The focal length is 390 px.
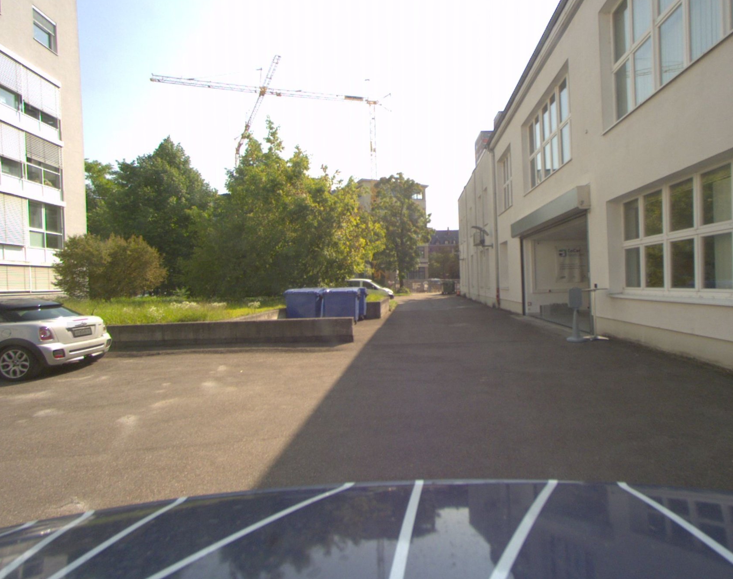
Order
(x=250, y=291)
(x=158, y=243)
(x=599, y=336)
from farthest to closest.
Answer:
(x=158, y=243) → (x=250, y=291) → (x=599, y=336)

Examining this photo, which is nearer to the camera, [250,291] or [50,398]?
[50,398]

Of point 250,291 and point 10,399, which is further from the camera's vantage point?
point 250,291

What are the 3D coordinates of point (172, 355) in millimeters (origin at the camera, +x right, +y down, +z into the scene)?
(-4175, 1456, 9483)

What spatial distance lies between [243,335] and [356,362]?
302 centimetres

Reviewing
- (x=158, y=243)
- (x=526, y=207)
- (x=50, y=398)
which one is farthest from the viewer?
(x=158, y=243)

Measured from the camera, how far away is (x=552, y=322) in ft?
44.3

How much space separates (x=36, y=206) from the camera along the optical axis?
23985 mm

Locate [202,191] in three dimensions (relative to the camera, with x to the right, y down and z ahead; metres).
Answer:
(-13.44, -8.30, 35.58)

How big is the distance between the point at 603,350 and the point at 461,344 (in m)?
3.22

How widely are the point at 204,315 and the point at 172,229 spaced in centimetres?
2629

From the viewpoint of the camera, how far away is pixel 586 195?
8957mm

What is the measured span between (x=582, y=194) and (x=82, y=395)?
1078cm

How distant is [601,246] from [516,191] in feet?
25.9

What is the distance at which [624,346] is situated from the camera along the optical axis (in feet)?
25.1

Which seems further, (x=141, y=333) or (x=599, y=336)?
(x=141, y=333)

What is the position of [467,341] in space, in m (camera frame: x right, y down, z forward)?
(2.73, 1.37, 10.12)

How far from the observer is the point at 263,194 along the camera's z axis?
697 inches

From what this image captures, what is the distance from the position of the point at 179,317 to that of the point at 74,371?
2.33 metres

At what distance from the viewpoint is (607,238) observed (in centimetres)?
810

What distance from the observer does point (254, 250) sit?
1831cm

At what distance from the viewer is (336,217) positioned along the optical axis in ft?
60.8

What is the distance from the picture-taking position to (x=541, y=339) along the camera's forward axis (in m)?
9.98
